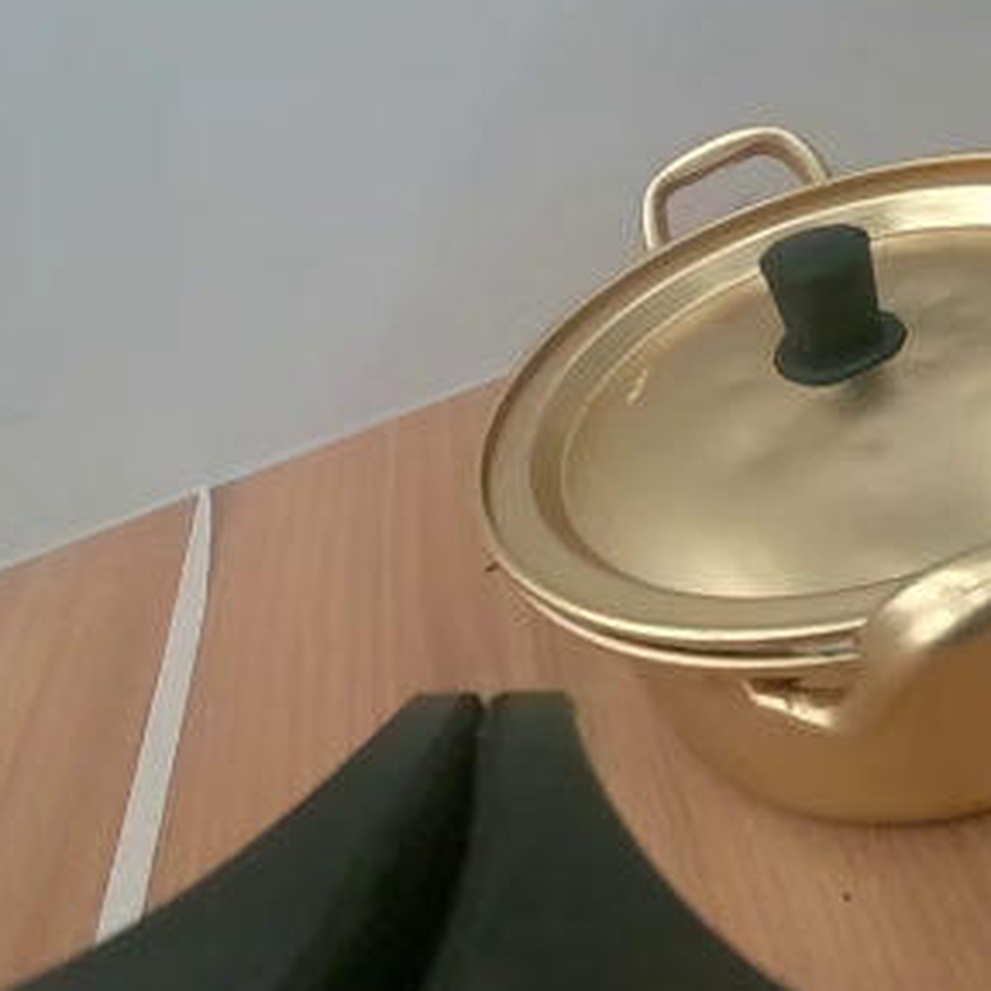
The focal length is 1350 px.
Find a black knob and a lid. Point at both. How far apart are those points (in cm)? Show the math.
Black knob: at (820, 280), depth ≈ 26.5 cm
Lid: at (731, 452), depth ≈ 26.9 cm
Difference in the image plane ≈ 3.8 cm
Depth difference = 26.9 - 26.5 = 0.4 cm
Total distance = sqrt(difference in the image plane^2 + depth difference^2) = sqrt(3.8^2 + 0.4^2) = 3.8 cm
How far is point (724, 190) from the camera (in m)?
0.48
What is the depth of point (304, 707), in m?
0.38
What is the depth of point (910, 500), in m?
0.24
